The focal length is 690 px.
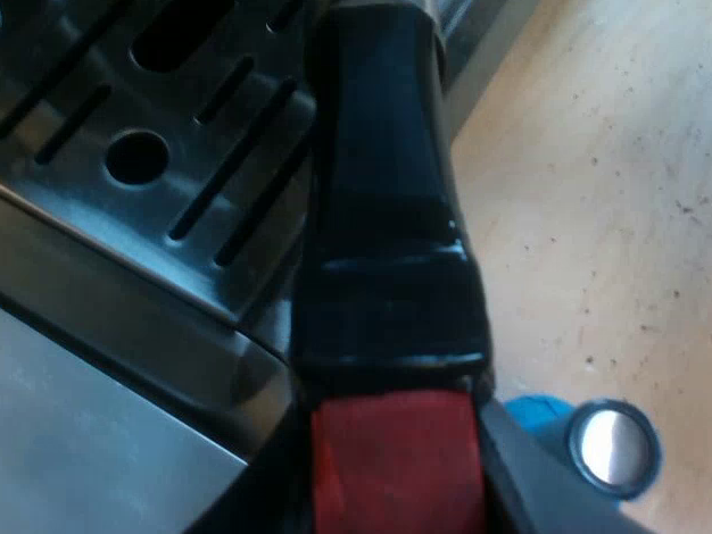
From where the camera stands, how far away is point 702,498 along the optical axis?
230mm

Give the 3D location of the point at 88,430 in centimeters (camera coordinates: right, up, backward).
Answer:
(-7.1, -4.3, -18.5)

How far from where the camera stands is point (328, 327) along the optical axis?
8.8 cm

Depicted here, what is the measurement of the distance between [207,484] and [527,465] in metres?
0.116

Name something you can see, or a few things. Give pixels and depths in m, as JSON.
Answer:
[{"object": "counter", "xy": [607, 220], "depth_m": 0.271}, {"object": "blue tamper", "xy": [607, 448], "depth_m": 0.172}]

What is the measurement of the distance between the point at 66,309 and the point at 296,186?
73 mm

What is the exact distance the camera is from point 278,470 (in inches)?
3.43

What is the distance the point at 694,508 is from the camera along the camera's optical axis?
9.02 inches

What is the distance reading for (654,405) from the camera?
0.242 meters

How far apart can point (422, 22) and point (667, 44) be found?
234mm

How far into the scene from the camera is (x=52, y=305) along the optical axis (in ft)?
0.642

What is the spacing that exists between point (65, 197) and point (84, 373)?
52mm

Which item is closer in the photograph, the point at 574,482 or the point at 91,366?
the point at 574,482

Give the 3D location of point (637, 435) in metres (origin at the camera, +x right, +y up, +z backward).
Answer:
(0.072, -0.043, -0.175)

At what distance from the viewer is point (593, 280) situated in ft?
0.855

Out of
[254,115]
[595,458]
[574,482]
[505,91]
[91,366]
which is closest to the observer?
[574,482]

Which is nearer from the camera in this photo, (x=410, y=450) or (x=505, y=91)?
(x=410, y=450)

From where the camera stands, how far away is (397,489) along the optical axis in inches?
3.22
